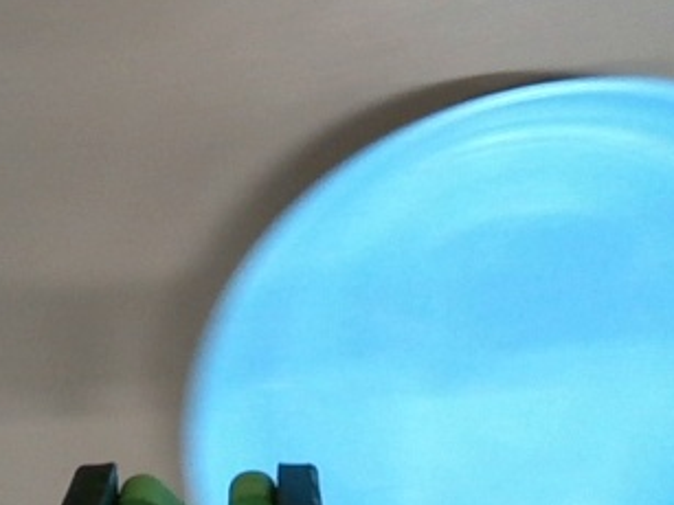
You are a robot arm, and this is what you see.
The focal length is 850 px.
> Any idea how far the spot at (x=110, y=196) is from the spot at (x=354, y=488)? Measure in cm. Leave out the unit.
11.5
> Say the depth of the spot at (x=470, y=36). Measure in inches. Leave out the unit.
8.7
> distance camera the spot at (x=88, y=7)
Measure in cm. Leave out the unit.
20.7
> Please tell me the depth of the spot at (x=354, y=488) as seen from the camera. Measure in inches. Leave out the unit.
10.4
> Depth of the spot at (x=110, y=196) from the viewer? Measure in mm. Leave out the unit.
226
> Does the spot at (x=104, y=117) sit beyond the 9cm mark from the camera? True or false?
True
